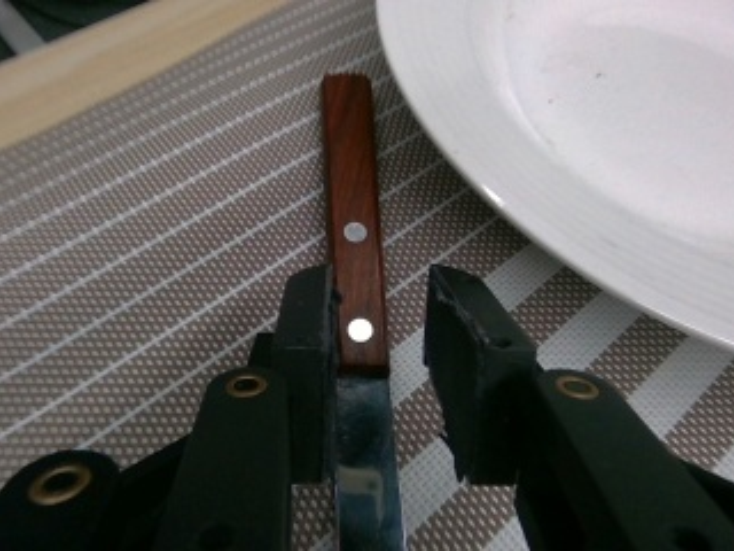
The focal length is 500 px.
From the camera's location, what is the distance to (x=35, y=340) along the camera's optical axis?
0.384ft

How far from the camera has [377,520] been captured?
104mm

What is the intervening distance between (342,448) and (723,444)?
9.3cm

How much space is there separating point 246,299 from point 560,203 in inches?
3.11

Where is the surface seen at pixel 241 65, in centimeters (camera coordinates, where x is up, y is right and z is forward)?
(7.6, -4.5, 17.6)

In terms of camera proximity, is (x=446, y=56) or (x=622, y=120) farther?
(x=622, y=120)

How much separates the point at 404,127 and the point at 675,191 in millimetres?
84

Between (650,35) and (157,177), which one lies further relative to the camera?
(650,35)

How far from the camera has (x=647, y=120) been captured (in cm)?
16.8

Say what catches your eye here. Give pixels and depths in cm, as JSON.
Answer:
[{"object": "striped placemat", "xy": [83, 285], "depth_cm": 12.5}, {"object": "white plate", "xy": [657, 150], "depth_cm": 16.2}, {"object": "knife", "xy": [352, 242], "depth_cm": 13.0}]

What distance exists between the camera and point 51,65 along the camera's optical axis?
0.191m

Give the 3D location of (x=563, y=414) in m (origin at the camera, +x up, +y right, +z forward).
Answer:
(-0.018, 0.025, 0.065)

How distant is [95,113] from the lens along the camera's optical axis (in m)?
0.172

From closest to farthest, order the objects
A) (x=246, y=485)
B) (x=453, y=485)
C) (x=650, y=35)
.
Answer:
(x=246, y=485), (x=453, y=485), (x=650, y=35)

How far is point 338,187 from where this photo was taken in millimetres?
138

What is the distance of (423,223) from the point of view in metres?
0.144

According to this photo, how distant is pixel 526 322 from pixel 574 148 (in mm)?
61

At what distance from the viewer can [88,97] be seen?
0.584 ft
